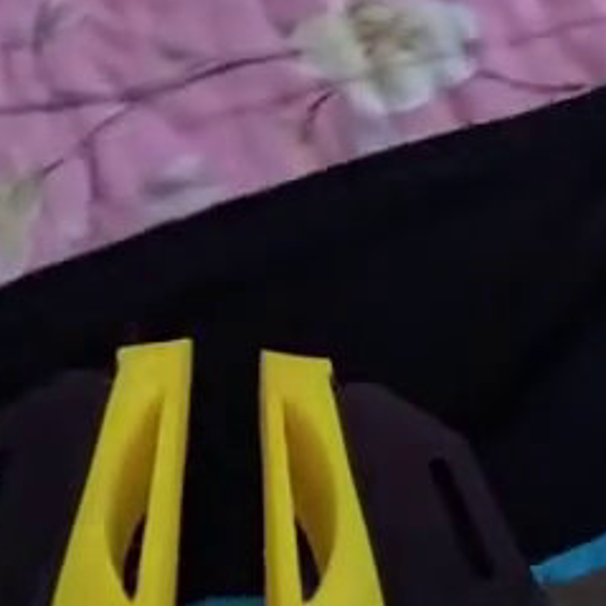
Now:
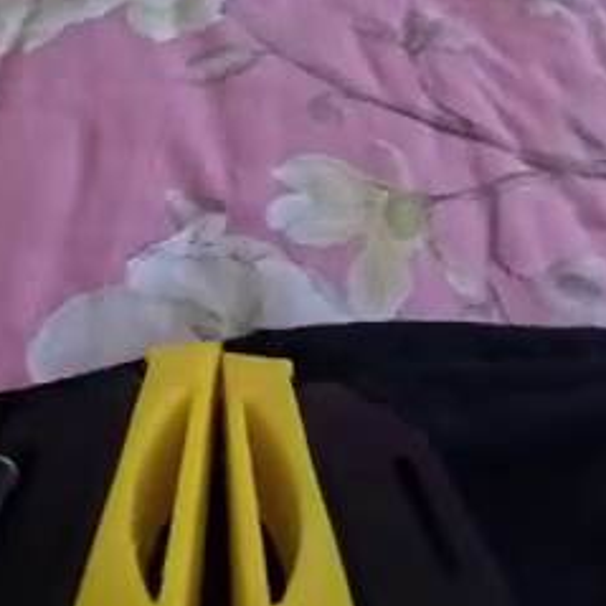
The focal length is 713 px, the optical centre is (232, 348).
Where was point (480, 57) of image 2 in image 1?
[89, 21]
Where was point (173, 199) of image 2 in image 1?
out of view
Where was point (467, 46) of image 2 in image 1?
[80, 17]
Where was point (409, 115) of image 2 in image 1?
[27, 109]
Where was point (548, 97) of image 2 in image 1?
[139, 32]
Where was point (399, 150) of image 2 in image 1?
[18, 145]
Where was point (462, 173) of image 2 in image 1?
[68, 138]
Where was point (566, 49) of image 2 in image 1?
out of view
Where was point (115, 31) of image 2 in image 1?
out of view
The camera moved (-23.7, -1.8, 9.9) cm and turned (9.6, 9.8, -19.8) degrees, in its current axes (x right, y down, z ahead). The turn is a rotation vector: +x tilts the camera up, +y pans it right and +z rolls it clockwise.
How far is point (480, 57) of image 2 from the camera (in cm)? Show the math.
Match in image 1: (89, 21)
Lens distortion: too large to triangulate
Depth ≈ 35.1 cm
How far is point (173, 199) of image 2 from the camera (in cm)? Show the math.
Match in image 1: out of view, so can't triangulate
Depth ≈ 28.4 cm
